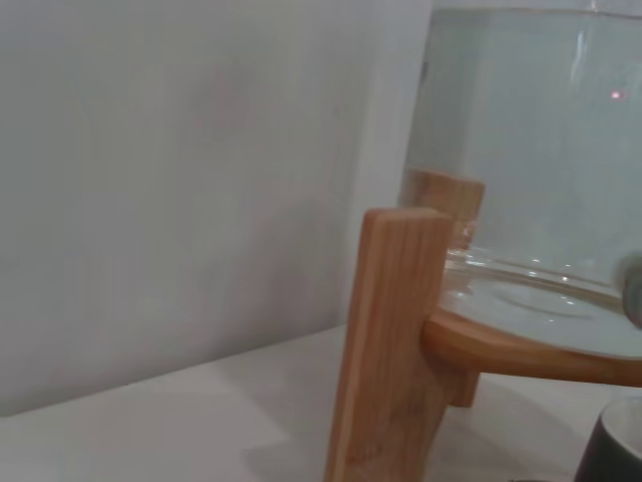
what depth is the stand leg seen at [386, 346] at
0.236m.

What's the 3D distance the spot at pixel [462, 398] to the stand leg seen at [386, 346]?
0.167m.

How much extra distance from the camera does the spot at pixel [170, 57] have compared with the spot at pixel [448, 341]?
0.092m.

